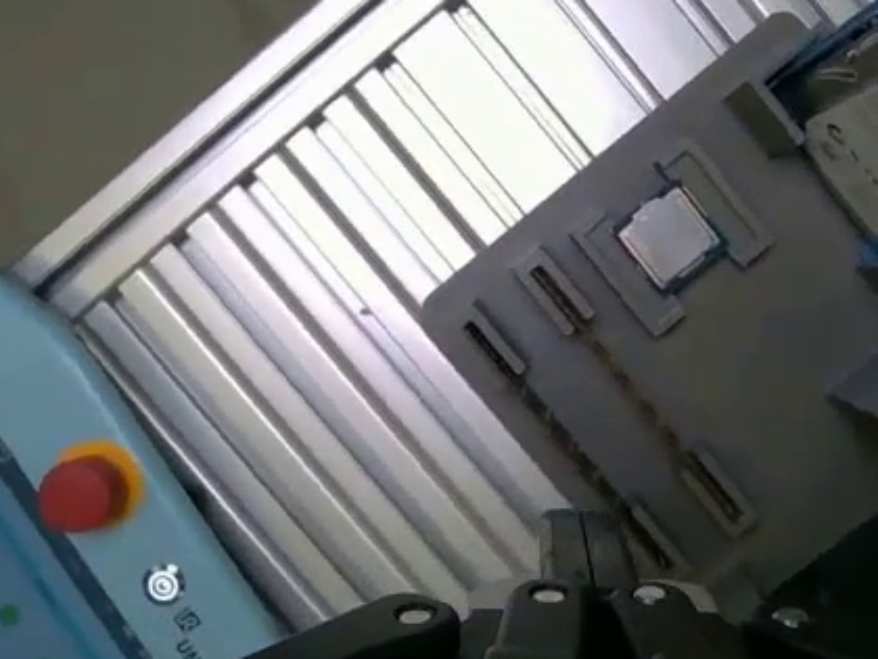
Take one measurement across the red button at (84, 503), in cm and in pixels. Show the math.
Physical size ≈ 2.9 cm
Edges: (84, 457), (84, 530)
Size in pixels = 530 - 457 = 73 px
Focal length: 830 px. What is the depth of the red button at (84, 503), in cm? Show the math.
Depth = focal length × physical size / size in pixels = 830 × 2.9 / 73 = 33.0 cm
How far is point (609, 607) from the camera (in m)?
0.116
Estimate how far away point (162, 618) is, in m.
0.339
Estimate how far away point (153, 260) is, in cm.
36.4
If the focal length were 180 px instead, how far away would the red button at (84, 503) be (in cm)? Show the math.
Depth = focal length × physical size / size in pixels = 180 × 2.9 / 73 = 7.2 cm
